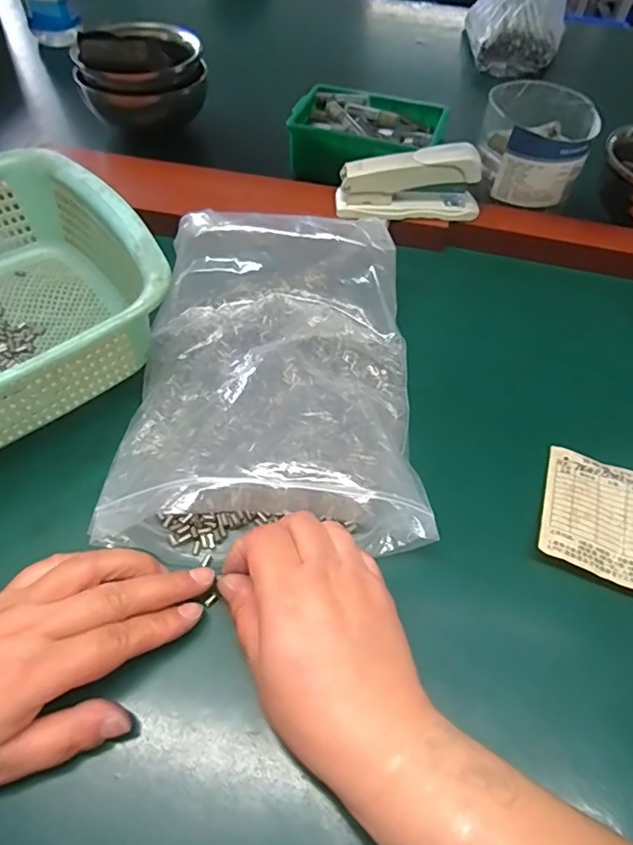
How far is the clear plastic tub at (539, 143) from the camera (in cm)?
49.2
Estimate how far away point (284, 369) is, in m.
0.316
